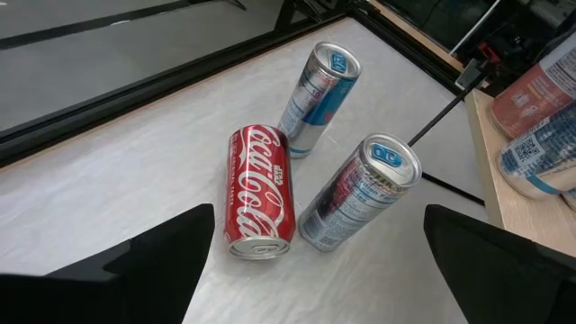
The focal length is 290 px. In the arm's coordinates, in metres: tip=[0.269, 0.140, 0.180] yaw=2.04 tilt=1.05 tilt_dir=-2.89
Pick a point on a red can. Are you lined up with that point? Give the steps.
Red can: pixel (259, 191)
Spot straight below the gripper: (227, 314)
Gap right in the image ≈ 0.003 m
Gap up in the image ≈ 0.083 m
Image right, in the arm's axes = (cos(yaw), sin(yaw)) = (cos(2.04), sin(2.04)) = (-0.452, 0.892)
Image up, in the arm's axes = (-sin(yaw), cos(yaw)) = (-0.892, -0.452)
Move = gap right × image right + gap up × image up = 0.003 × (-0.452, 0.892) + 0.083 × (-0.892, -0.452) = (-0.075, -0.035) m
New position = tip + move = (0.269, 0.140) + (-0.075, -0.035) = (0.194, 0.105) m
Length of the move = √((-0.075)² + (-0.035)²) = 0.083 m
Lined up (within 0.02 m)? 0.083 ≥ 0.02, so no
